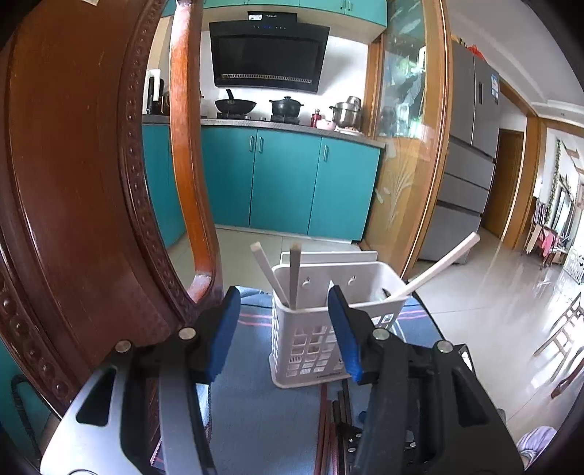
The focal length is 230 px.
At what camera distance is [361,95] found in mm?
1655

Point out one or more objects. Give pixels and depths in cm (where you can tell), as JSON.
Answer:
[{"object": "grey fridge", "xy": [471, 154]}, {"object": "carved wooden chair", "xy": [69, 175]}, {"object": "black hood", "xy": [268, 55], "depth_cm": 136.0}]

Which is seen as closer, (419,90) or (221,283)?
(221,283)

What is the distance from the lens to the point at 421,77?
84.5 centimetres

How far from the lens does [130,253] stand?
15.2cm

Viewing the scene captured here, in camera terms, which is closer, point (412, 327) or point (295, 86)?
point (412, 327)

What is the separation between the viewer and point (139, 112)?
13.9 cm

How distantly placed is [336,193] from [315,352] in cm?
141.3

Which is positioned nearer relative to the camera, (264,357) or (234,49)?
(264,357)

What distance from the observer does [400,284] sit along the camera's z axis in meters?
0.230

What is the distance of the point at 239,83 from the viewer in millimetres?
1572

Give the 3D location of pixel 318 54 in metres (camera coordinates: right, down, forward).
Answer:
(0.287, -1.414, 1.320)

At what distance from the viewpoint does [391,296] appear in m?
0.210

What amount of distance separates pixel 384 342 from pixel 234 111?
172.1cm

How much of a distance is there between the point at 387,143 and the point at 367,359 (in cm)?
161.9

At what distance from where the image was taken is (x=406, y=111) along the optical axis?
1068 mm

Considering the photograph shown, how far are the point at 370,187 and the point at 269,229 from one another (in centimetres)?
80.4

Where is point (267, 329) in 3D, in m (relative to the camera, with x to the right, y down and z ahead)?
(-0.024, 0.150, 0.337)
